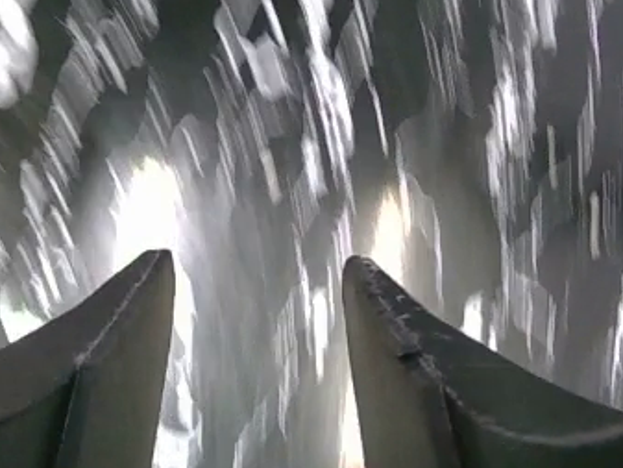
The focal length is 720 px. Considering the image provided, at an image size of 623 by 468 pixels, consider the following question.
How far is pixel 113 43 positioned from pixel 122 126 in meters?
0.034

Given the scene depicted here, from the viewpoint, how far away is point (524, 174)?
0.374 m

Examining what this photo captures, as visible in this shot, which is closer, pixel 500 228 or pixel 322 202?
pixel 322 202

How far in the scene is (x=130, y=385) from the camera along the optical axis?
101 millimetres

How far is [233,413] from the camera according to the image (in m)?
0.331

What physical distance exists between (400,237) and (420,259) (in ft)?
0.055

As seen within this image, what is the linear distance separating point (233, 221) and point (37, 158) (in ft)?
0.284

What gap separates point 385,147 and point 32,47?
6.39 inches

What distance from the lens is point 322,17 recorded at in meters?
0.317

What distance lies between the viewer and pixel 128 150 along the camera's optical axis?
29.3 cm

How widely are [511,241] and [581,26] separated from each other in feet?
0.384

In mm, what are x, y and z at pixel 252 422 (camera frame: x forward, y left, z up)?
(336, 28, -86)

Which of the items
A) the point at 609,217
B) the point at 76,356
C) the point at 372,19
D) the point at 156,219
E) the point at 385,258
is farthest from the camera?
the point at 609,217

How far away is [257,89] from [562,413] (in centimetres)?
25.4

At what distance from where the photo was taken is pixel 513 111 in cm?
36.5

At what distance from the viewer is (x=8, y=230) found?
279 millimetres

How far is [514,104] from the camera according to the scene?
1.197 ft

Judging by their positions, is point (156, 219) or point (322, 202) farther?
point (322, 202)

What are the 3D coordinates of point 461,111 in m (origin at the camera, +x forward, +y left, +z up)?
(0.353, -0.073, 0.060)

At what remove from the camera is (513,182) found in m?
0.372

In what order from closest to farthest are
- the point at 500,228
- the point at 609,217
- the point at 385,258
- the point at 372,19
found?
the point at 372,19 < the point at 385,258 < the point at 500,228 < the point at 609,217

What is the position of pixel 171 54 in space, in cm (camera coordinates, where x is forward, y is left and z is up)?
(29.3, 5.9, 7.5)

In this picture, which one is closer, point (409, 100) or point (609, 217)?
point (409, 100)
